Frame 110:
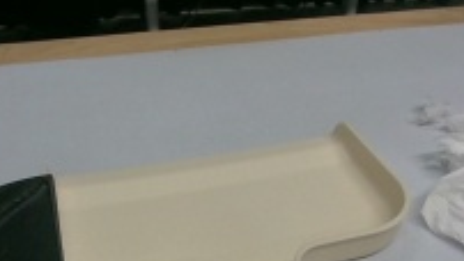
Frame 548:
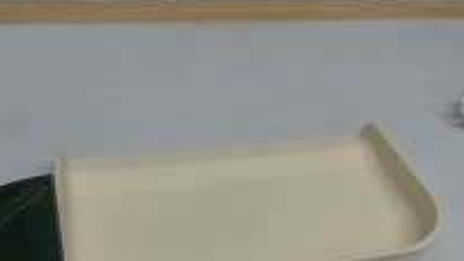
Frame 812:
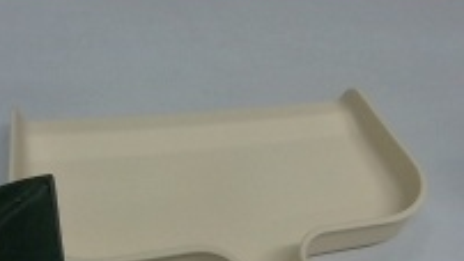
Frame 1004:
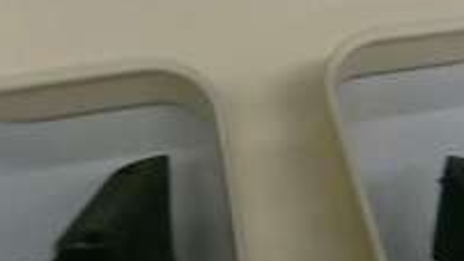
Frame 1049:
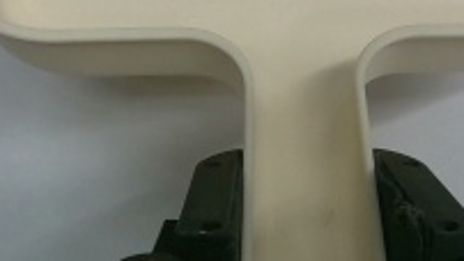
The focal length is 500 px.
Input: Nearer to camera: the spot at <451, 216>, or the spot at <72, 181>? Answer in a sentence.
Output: Checking the spot at <451, 216> against the spot at <72, 181>, the one with less depth is the spot at <451, 216>.
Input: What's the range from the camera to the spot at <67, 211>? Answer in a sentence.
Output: The spot at <67, 211> sits 168 mm from the camera.
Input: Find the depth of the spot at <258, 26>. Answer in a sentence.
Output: The spot at <258, 26> appears at a camera distance of 117 mm.
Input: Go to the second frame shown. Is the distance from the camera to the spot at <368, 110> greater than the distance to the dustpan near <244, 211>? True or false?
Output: True.
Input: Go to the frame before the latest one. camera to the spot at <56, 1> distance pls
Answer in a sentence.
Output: Relative to the camera, the spot at <56, 1> sits at a depth of 144 mm.
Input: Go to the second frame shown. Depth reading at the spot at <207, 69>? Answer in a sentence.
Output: The camera is separated from the spot at <207, 69> by 355 mm.
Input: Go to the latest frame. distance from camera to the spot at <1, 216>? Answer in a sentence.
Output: The distance from the camera to the spot at <1, 216> comes out to 167 mm.
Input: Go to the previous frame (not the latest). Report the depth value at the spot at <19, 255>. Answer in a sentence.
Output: Looking through the camera, the spot at <19, 255> is about 113 mm away.
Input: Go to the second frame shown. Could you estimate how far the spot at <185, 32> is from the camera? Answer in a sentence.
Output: The range from the camera to the spot at <185, 32> is 397 mm.
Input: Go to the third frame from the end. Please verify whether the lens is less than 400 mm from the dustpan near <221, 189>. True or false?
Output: True.
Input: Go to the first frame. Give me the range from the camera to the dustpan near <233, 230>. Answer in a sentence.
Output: The image puts the dustpan near <233, 230> at a depth of 246 mm.
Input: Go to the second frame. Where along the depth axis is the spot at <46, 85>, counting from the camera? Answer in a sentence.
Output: The spot at <46, 85> lies at roughly 323 mm from the camera.
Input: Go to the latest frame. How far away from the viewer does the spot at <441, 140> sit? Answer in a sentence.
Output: The distance between the lens and the spot at <441, 140> is 173 mm.
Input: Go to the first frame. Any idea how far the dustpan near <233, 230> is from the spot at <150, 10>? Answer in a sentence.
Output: Taking depth into account, the dustpan near <233, 230> and the spot at <150, 10> are 1598 mm apart.
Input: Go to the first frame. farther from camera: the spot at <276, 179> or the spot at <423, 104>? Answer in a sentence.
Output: Between the spot at <276, 179> and the spot at <423, 104>, the object deeper in the scene is the spot at <423, 104>.
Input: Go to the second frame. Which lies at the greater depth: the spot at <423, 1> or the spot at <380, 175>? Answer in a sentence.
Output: Between the spot at <423, 1> and the spot at <380, 175>, the more distant from the lens is the spot at <423, 1>.
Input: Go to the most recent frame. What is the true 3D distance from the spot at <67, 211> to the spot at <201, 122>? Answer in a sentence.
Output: The spot at <67, 211> and the spot at <201, 122> are 54 mm apart.
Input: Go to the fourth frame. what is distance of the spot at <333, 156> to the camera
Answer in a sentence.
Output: From the lens, the spot at <333, 156> is about 112 mm away.
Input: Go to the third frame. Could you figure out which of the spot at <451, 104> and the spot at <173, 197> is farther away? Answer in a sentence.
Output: Between the spot at <451, 104> and the spot at <173, 197>, the one lying at greater depth is the spot at <451, 104>.
